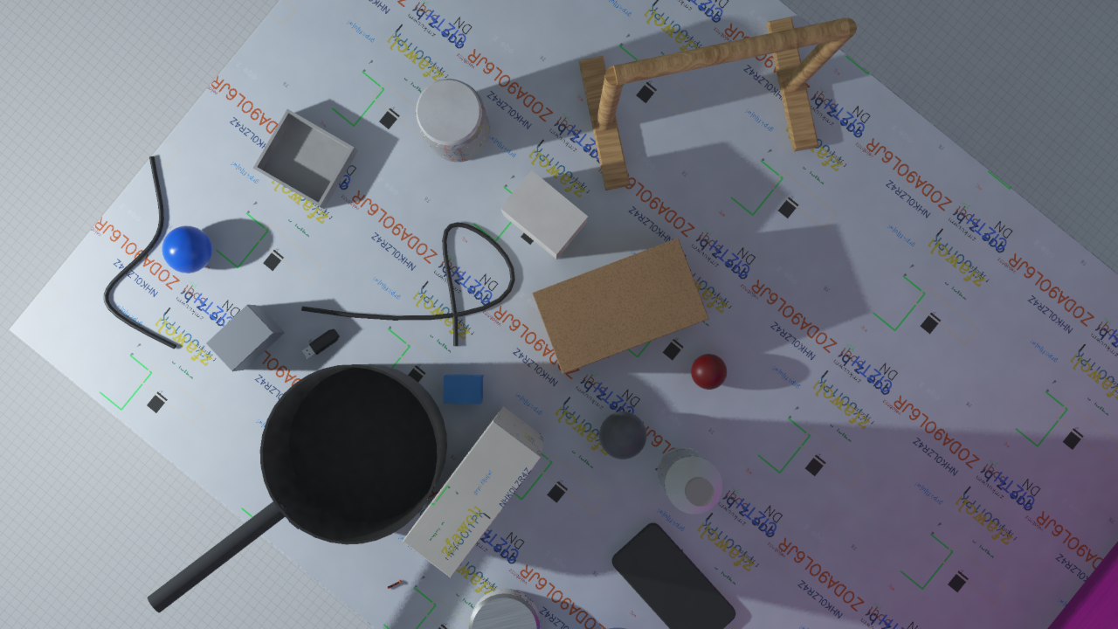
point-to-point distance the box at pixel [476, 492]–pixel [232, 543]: 0.30 m
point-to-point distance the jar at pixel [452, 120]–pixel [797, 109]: 0.42 m
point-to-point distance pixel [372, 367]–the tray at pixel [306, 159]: 0.29 m
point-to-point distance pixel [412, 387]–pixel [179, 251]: 0.32 m
